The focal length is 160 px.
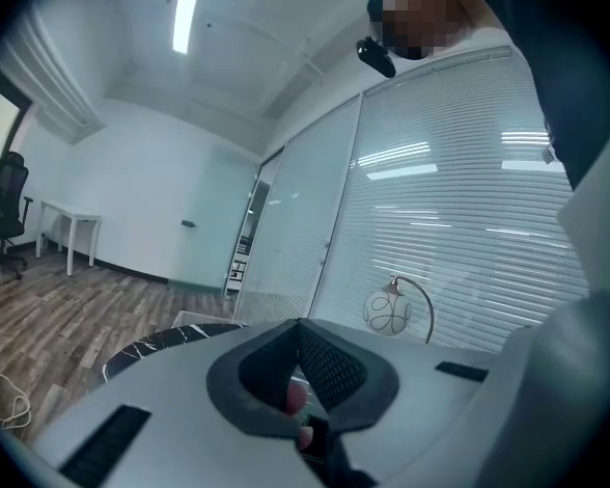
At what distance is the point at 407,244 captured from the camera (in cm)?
54.6

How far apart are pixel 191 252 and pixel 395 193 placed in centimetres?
261.5

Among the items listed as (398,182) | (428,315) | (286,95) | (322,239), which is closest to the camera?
(428,315)

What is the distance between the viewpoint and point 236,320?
166.5 cm

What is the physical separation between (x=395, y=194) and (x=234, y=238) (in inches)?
94.66

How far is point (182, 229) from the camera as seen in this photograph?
195.5cm

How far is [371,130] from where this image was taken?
0.777m

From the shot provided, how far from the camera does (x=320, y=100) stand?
1338 mm

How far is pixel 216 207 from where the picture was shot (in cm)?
219.5

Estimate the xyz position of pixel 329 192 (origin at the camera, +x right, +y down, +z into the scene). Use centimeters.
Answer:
(15.1, -31.6, 93.1)

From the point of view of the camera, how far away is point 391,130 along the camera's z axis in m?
0.675

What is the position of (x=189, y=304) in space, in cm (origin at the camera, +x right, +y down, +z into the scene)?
(-155.8, 83.7, 175.2)

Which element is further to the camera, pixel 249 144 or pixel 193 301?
pixel 249 144

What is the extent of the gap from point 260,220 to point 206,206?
1.119 metres

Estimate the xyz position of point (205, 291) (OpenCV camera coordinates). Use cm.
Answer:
(-164.0, 79.8, 228.4)

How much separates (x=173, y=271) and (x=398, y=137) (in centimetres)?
297.8

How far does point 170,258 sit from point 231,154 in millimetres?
1906

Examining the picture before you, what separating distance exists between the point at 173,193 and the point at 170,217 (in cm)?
35.6

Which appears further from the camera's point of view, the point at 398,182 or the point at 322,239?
the point at 322,239

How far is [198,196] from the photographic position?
6.629 ft

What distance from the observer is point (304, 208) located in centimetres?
110.3

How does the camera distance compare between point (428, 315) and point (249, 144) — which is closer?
point (428, 315)

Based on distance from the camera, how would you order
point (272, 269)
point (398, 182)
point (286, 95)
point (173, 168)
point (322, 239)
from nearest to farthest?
point (398, 182), point (322, 239), point (272, 269), point (173, 168), point (286, 95)
